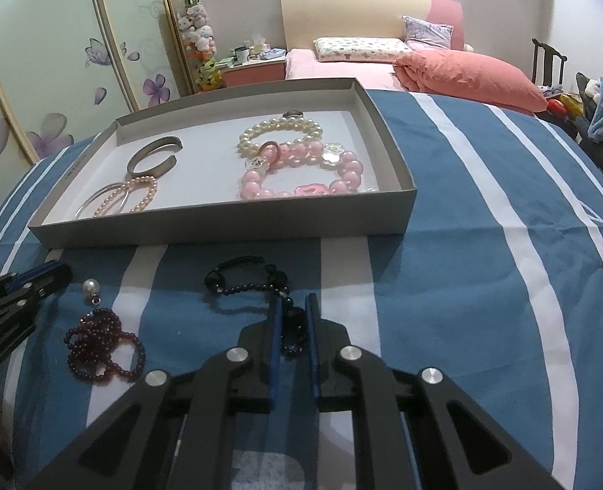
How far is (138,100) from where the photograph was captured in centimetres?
118.8

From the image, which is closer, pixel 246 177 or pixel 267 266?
pixel 267 266

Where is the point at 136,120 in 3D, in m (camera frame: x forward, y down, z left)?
(0.273, -0.165, 0.218)

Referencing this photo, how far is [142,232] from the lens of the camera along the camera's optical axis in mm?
148

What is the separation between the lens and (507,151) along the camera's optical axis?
0.677ft

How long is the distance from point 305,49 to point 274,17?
366 mm

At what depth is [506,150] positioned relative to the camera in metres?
0.207

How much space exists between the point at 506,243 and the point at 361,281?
0.357ft

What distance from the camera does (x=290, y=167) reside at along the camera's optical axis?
0.192 m

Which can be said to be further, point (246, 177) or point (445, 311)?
point (246, 177)

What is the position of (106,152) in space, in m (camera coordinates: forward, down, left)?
(0.259, -0.119, 0.252)

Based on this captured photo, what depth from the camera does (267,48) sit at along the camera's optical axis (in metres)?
1.545

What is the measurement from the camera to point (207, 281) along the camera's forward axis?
139 millimetres

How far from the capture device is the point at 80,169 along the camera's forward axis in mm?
218

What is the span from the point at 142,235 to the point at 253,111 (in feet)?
0.633

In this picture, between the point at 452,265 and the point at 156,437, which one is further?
the point at 452,265

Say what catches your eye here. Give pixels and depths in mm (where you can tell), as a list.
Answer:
- pink bead bracelet (307, 174)
- grey tray (225, 227): 144 mm
- dark red bead bracelet (102, 346)
- black bead bracelet (247, 286)
- floral wardrobe (35, 65)
- white pearl bracelet (281, 130)

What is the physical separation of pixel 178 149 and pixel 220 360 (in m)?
0.236
